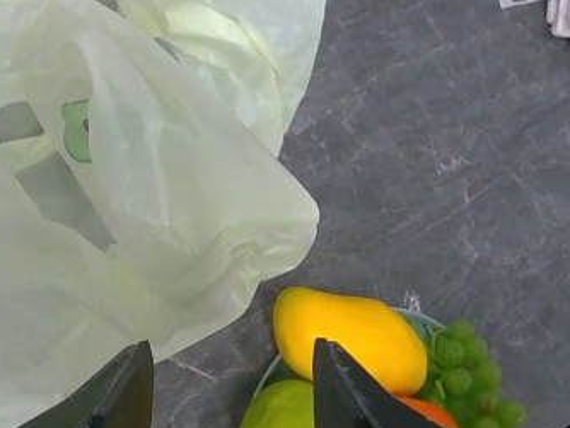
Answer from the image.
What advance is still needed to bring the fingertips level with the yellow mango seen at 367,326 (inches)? 6.3 in
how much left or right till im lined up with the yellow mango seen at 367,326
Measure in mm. right by 83 mm
